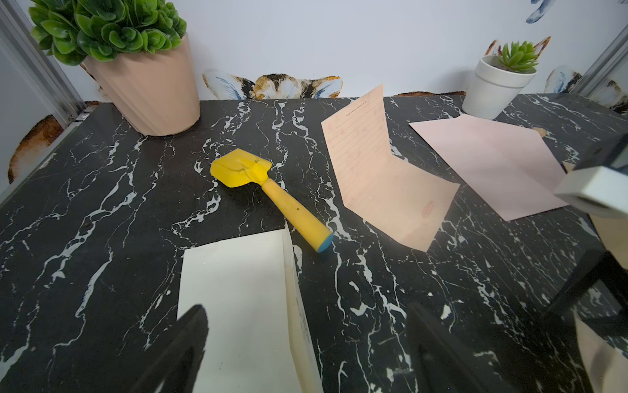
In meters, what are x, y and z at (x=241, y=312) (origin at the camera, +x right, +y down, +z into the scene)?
(-0.059, 0.101, 0.197)

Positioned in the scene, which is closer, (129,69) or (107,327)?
(107,327)

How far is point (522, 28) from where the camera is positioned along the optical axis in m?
0.457

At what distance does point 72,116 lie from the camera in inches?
16.87

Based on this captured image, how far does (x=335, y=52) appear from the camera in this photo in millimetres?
439

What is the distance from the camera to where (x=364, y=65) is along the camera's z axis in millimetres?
463

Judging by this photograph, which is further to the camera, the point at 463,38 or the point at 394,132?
the point at 463,38

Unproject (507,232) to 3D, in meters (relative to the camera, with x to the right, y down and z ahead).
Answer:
(0.244, 0.046, 0.267)

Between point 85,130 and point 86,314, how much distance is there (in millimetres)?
314

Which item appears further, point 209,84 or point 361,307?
point 209,84

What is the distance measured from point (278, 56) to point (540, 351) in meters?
0.515

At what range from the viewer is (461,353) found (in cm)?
6.6

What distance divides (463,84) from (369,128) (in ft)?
1.326

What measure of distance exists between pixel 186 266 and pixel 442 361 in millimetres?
224

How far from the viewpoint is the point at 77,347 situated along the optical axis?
0.176 metres

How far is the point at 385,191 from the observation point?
0.301 meters

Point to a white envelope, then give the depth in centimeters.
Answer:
(237,306), 20.0 centimeters

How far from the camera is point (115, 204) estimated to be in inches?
10.55
